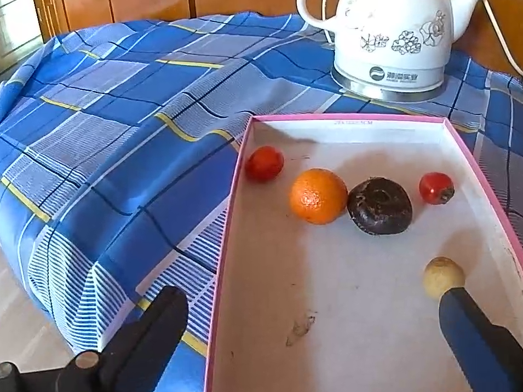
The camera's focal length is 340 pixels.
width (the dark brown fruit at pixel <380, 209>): 4.5 cm
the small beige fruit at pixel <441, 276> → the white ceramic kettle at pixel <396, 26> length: 27.0 cm
